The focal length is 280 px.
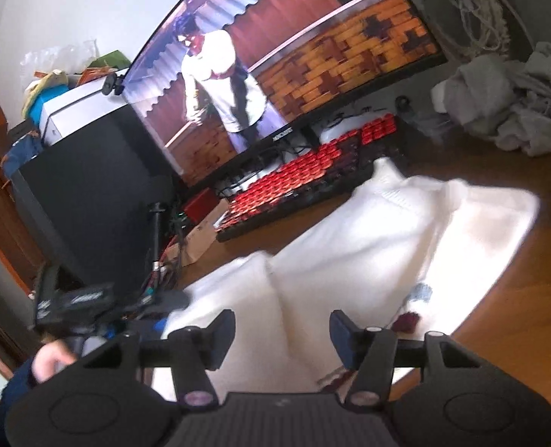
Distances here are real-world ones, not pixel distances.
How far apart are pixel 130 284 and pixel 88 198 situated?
0.210 meters

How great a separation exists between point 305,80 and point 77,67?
0.683m

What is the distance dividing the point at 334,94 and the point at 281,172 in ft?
0.494

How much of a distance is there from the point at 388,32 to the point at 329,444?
0.410 m

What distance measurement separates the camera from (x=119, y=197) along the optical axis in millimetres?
566

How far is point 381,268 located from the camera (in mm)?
178

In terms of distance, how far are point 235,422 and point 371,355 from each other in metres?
0.043

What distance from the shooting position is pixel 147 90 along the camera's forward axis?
559 millimetres

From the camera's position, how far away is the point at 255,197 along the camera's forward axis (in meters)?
0.452

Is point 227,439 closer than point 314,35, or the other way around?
point 227,439

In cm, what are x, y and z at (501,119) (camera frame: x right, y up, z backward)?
(18.9, 9.4, -17.1)

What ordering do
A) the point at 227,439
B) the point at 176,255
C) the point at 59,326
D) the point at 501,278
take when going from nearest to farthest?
the point at 227,439, the point at 501,278, the point at 59,326, the point at 176,255

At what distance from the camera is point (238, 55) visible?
412mm

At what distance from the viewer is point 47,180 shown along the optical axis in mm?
451

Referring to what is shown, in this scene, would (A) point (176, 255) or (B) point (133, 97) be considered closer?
(A) point (176, 255)

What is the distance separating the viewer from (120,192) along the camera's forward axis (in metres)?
0.570

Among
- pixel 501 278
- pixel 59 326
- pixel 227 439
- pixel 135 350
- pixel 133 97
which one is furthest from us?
pixel 133 97

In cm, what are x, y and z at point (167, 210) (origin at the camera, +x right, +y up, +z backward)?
(-23.3, 3.2, -57.9)

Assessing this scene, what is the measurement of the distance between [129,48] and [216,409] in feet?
2.971

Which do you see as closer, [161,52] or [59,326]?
[59,326]

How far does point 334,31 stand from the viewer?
322 mm

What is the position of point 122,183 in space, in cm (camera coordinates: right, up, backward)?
(-35.1, 9.9, -57.7)

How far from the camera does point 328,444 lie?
4.0 centimetres
